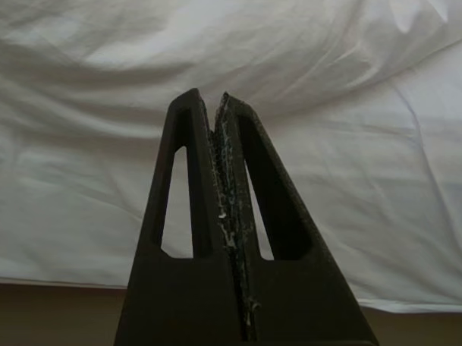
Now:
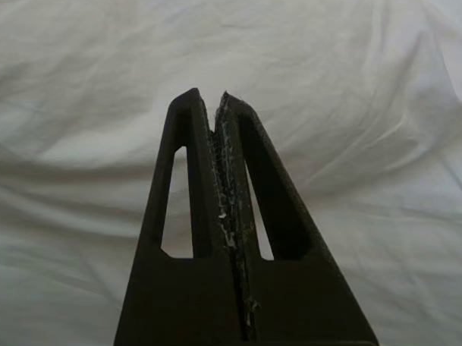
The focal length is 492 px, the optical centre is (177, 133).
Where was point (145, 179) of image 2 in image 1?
[161, 83]
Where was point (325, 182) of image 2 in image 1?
[299, 95]
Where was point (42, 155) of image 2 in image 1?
[86, 57]
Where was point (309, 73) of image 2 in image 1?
[284, 4]
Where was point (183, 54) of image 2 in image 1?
out of view
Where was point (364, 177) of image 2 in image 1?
[330, 94]
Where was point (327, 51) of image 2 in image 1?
out of view
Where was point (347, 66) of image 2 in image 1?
[312, 0]
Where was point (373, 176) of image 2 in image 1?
[337, 94]
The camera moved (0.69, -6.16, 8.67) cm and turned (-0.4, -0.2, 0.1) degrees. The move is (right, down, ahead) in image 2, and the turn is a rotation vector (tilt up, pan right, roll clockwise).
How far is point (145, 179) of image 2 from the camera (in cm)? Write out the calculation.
In image 1: (161, 83)
Lens distortion: small
Corrected for the turn = (161, 83) rotated by (0.4, 0.2, -0.1) degrees = (163, 80)
Disparity in y = 80 - 179 = -99 px
Pixels from centre = 80 - 133 = -53 px
Depth = (focal length * move down - pixels from centre * move ahead) / disparity = (492 * (-6.16) - (-53) * 8.67) / (-99) = (-3030.72 - (-459.51)) / (-99) = -2571.21 / (-99) = 26.0 cm
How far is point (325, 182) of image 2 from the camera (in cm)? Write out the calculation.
In image 1: (299, 95)
Lens distortion: small
Corrected for the turn = (299, 95) rotated by (0.4, 0.2, -0.1) degrees = (301, 91)
Disparity in y = 91 - 182 = -91 px
Pixels from centre = 91 - 133 = -42 px
Depth = (focal length * move down - pixels from centre * move ahead) / disparity = (492 * (-6.16) - (-42) * 8.67) / (-91) = (-3030.72 - (-364.14)) / (-91) = -2666.58 / (-91) = 29.3 cm
